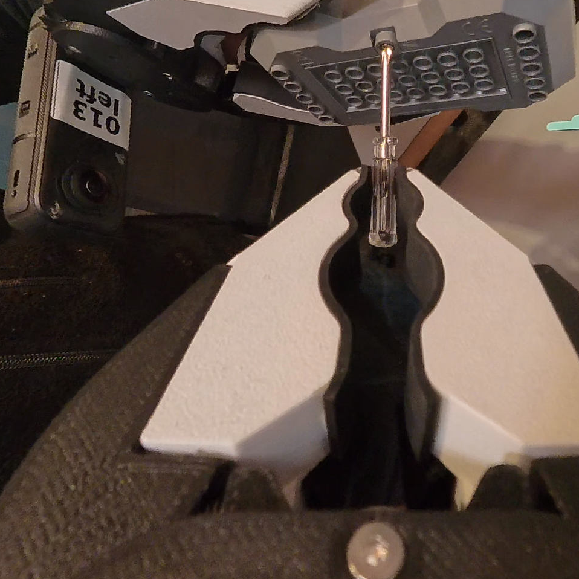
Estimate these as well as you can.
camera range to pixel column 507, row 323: 7.8 cm.
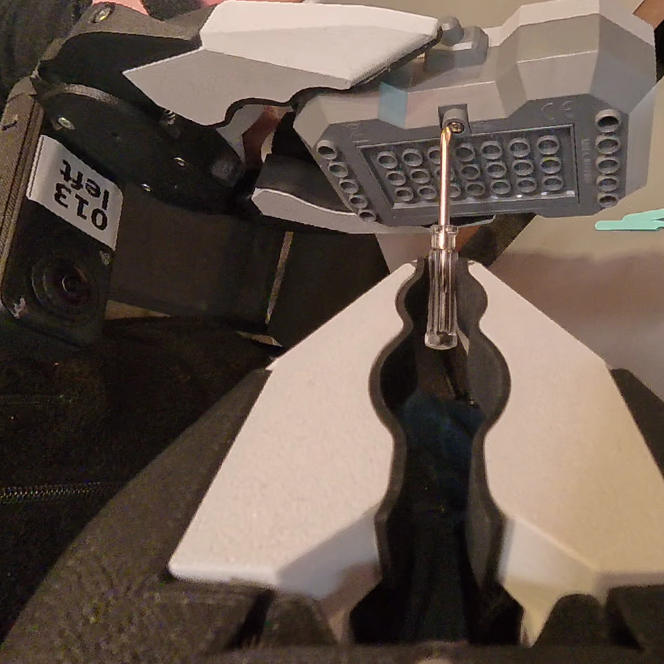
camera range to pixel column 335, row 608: 7.4 cm.
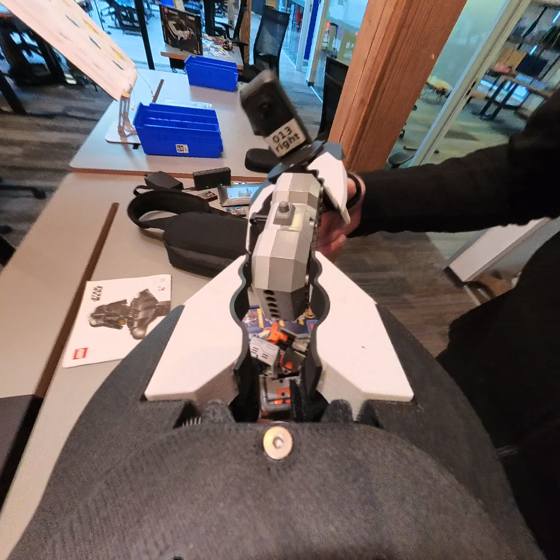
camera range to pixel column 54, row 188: 179.6 cm.
